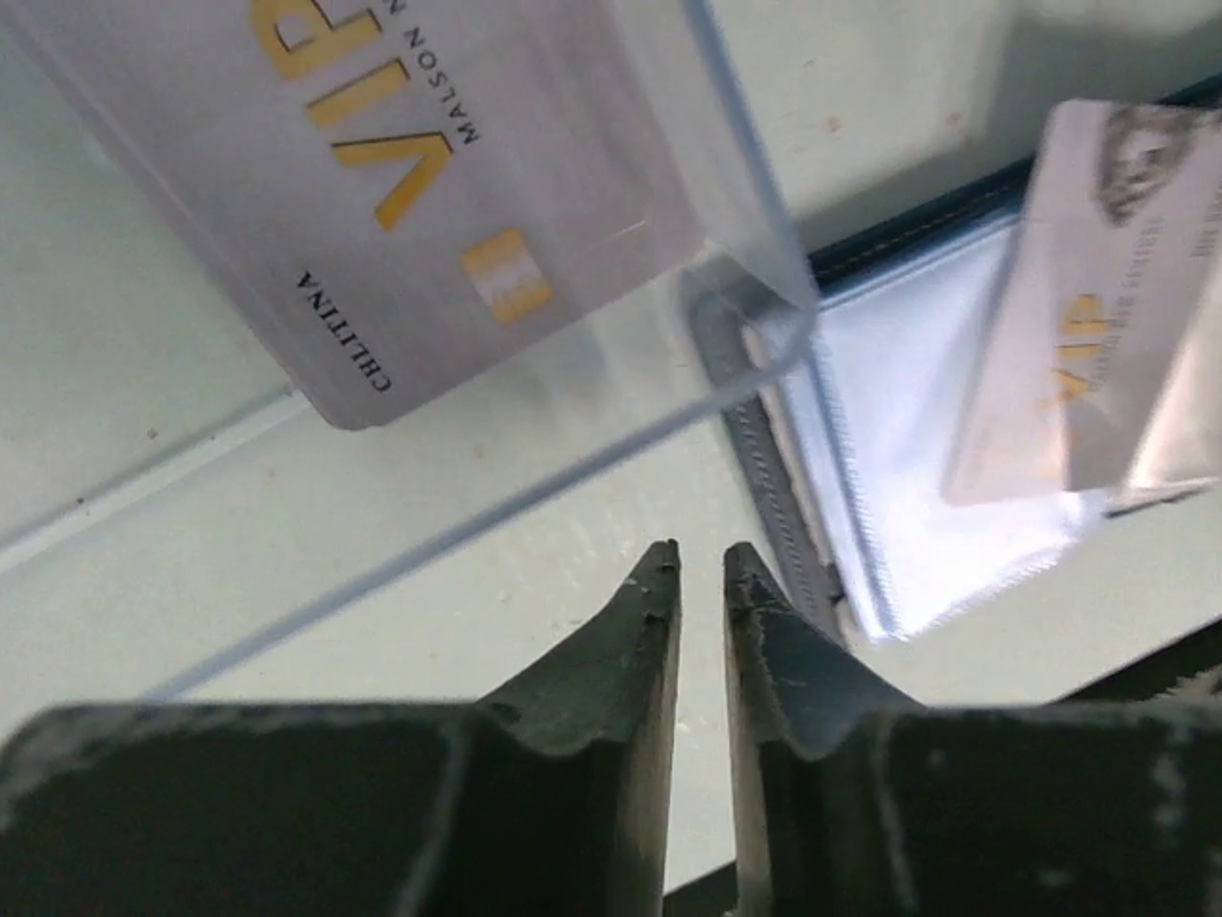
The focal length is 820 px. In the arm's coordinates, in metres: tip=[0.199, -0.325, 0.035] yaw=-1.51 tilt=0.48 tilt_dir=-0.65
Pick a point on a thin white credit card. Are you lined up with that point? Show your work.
Thin white credit card: pixel (396, 153)
Going straight down, the gripper lands at: (659, 490)
Error right in the image ~ -0.039 m
Error up in the image ~ 0.073 m
Image right, in the arm's axes = (cos(yaw), sin(yaw)) = (cos(-1.51), sin(-1.51)) = (0.061, -0.998)
Image up, in the arm's axes = (-sin(yaw), cos(yaw)) = (0.998, 0.061)
Move = error right * image right + error up * image up = -0.039 * (0.061, -0.998) + 0.073 * (0.998, 0.061) = (0.070, 0.043) m
Target = tip + move = (0.199, -0.325) + (0.070, 0.043) = (0.269, -0.282) m
Length of the move = sqrt(0.070**2 + 0.043**2) = 0.082 m
Lined up (within 0.02 m)? 0.082 >= 0.02, so no
